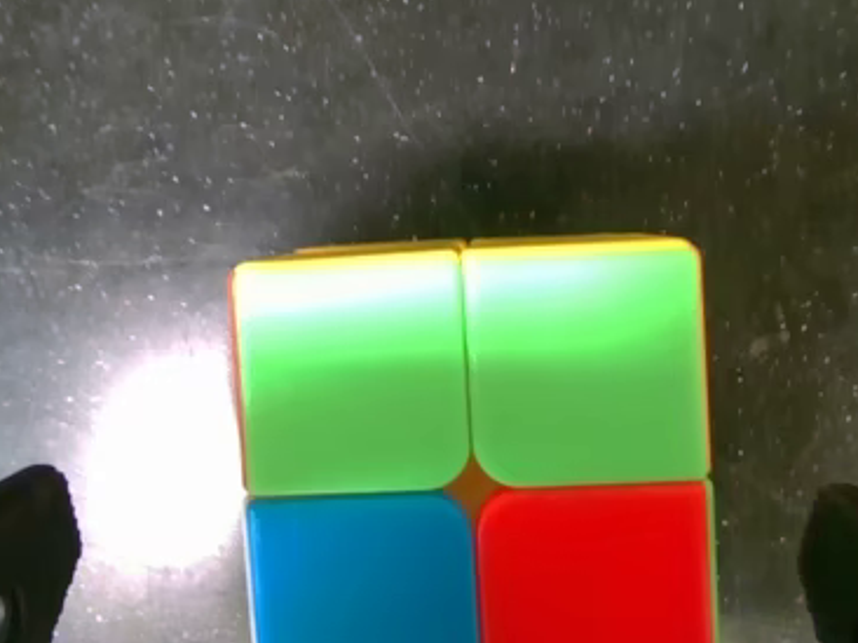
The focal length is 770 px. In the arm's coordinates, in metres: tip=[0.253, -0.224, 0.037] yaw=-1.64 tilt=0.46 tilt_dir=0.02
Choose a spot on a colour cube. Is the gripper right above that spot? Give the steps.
Colour cube: at (472, 447)
Spot straight below the gripper: (441, 489)
Error right in the picture ~ 0.003 m
Error up in the picture ~ 0.010 m
Picture right, in the arm's axes = (cos(yaw), sin(yaw)) = (cos(-1.64), sin(-1.64)) = (-0.069, -0.998)
Picture up, in the arm's axes = (-sin(yaw), cos(yaw)) = (0.998, -0.069)
Move = error right * picture right + error up * picture up = 0.003 * (-0.069, -0.998) + 0.010 * (0.998, -0.069) = (0.010, -0.004) m
New position = tip + move = (0.253, -0.224) + (0.010, -0.004) = (0.263, -0.228) m
Length of the move = sqrt(0.010**2 + (-0.004)**2) = 0.011 m
Lined up (within 0.02 m)? 0.011 < 0.02, so yes
